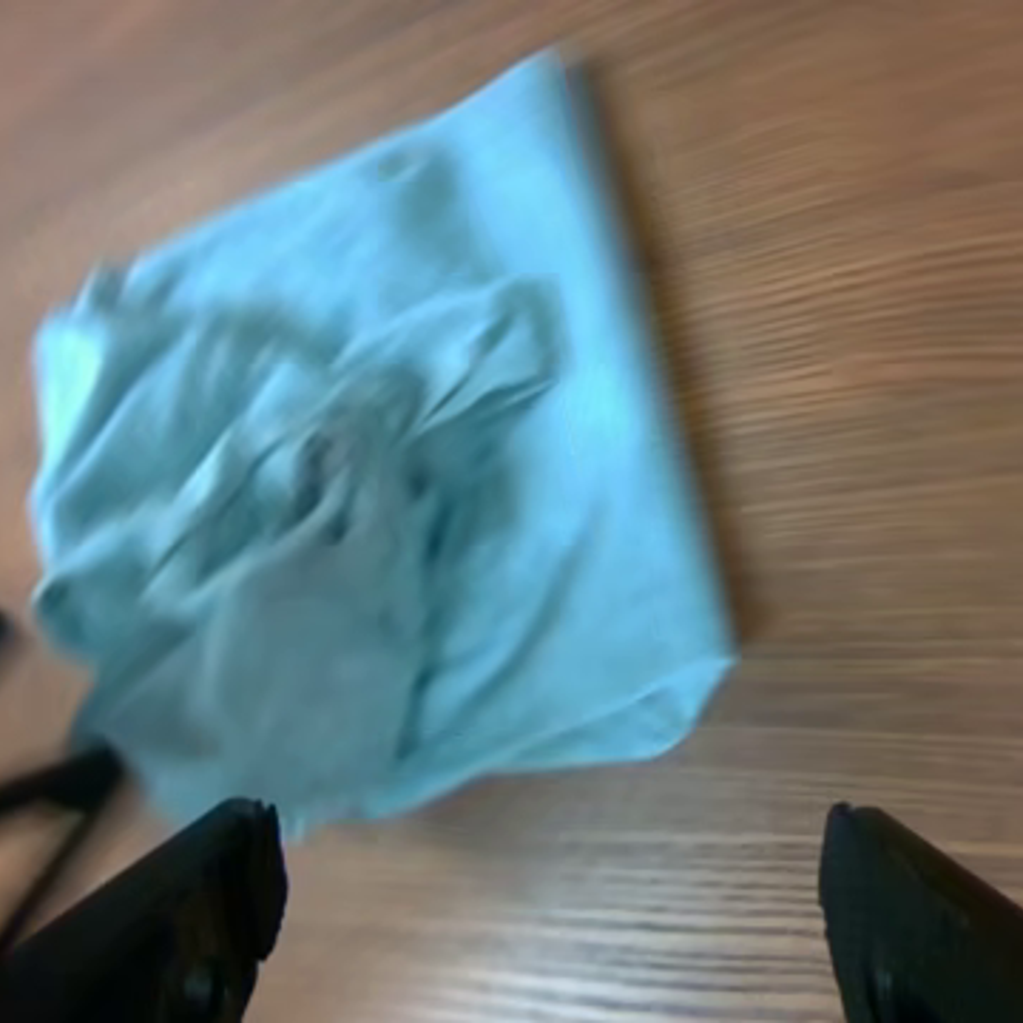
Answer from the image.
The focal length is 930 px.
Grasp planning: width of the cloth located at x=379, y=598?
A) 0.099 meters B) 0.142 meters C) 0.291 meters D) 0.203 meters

D) 0.203 meters

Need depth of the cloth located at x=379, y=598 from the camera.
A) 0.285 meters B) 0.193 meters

A) 0.285 meters

